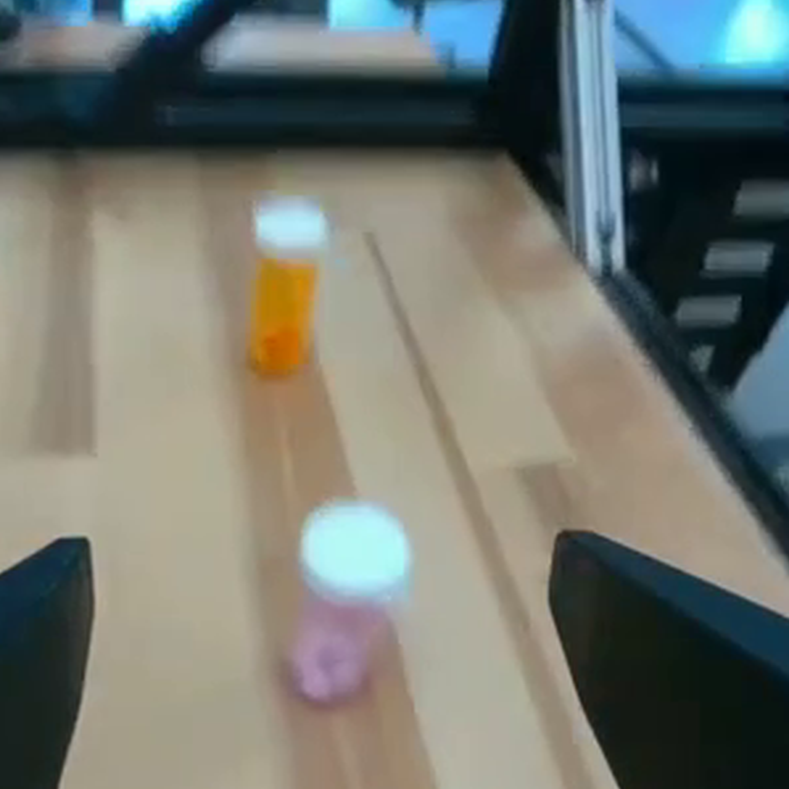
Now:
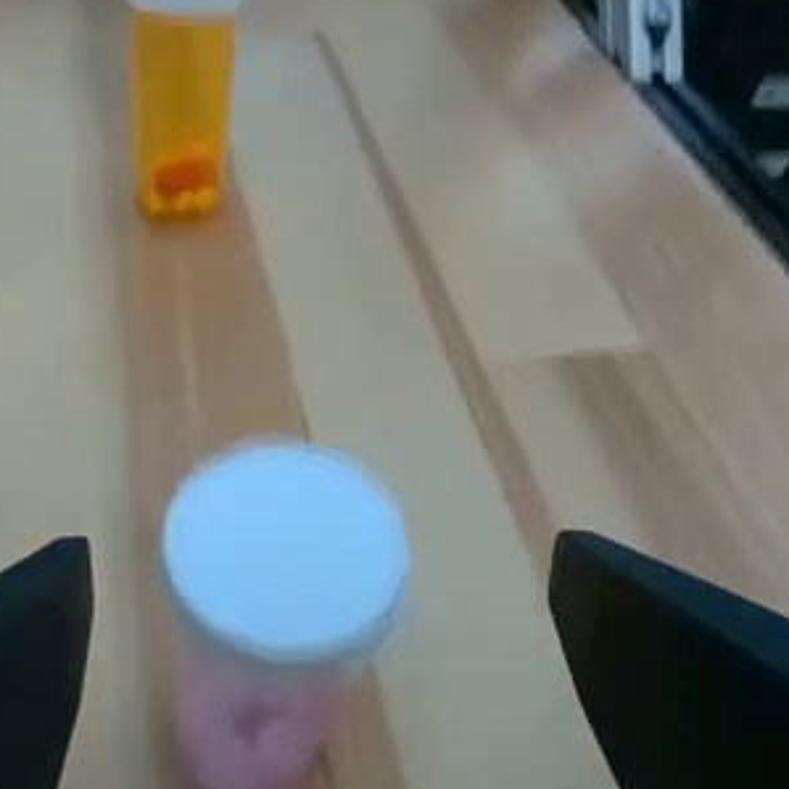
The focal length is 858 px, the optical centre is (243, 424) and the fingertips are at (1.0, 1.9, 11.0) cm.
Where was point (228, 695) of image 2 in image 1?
[318, 637]
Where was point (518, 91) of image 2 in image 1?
[508, 277]
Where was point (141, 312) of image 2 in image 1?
[254, 430]
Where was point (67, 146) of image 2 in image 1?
[201, 317]
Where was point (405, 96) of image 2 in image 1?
[427, 283]
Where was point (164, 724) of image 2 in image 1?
[282, 659]
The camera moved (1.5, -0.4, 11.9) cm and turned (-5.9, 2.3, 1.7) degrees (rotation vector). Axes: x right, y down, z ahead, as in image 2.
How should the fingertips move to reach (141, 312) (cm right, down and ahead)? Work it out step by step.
Same point in image 1: (254, 430)
Lens distortion: small
With the camera's turn undone = (254, 430) rotated by (5.9, -2.3, -1.7) degrees = (218, 342)
Disparity in x = 218 - 141 = 77 px
Pixels from centre = 218 - 243 = -25 px
Depth = (focal length * move right - pixels from centre * move ahead) / disparity = (858 * 1.5 - (-25) * 11.9) / 77 = (1287 - (-297.5)) / 77 = 1584.5 / 77 = 20.6 cm
Right of the camera = (x - centre x) * depth / focal length = (141 - 243) * 20.6 / 858 = -2.4 cm
Down from the camera = (y - centre y) * depth / focal length = (312 - 424) * 20.6 / 858 = -2.7 cm
From the fingertips = (right, down, depth) - fingertips = (-2.4, -2.7, 20.6) - (1.0, 1.9, 11.0) = (-3.4, -4.6, 9.6) cm
Is that point where the fingertips would close? no
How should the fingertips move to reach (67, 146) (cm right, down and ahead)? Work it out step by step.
Same point in image 1: (201, 317)
Lens distortion: small
With the camera's turn undone = (201, 317) rotated by (5.9, -2.3, -1.7) degrees = (161, 227)
Disparity in x = 161 - 67 = 94 px
Pixels from centre = 161 - 243 = -82 px
Depth = (focal length * move right - pixels from centre * move ahead) / disparity = (858 * 1.5 - (-82) * 11.9) / 94 = (1287 - (-975.8)) / 94 = 2262.8 / 94 = 24.1 cm
Right of the camera = (x - centre x) * depth / focal length = (67 - 243) * 24.1 / 858 = -4.9 cm
Down from the camera = (y - centre y) * depth / focal length = (146 - 424) * 24.1 / 858 = -7.8 cm
From the fingertips = (right, down, depth) - fingertips = (-4.9, -7.8, 24.1) - (1.0, 1.9, 11.0) = (-5.9, -9.7, 13.1) cm
Is that point where the fingertips would close? no
